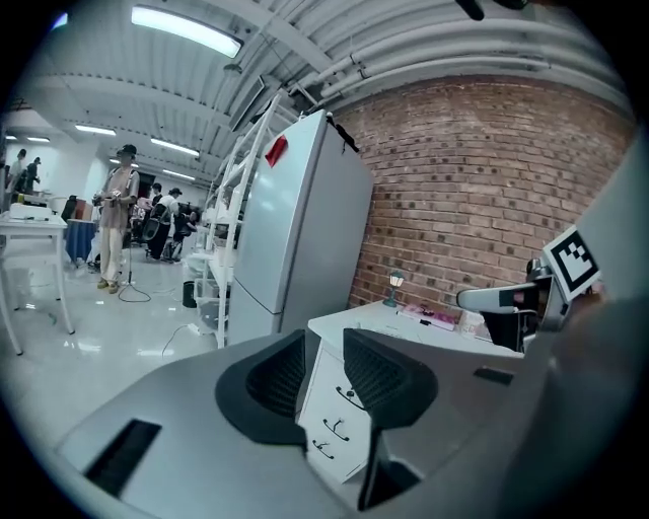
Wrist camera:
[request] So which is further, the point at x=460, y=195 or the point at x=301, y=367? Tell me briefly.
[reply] The point at x=460, y=195 is further.
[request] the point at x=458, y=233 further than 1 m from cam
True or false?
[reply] False
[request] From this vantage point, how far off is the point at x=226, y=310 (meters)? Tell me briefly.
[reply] Looks like 0.892 m.
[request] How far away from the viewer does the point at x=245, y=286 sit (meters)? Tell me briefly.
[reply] 0.693 m from the camera.
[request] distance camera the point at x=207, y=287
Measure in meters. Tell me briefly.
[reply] Roughly 1.069 m from the viewpoint.
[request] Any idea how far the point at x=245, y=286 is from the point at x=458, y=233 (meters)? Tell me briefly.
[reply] Roughly 1.099 m.
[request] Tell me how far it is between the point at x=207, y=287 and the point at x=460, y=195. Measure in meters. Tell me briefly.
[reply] Close to 1.832 m.
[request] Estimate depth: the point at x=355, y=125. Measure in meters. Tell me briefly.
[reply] About 1.132 m.
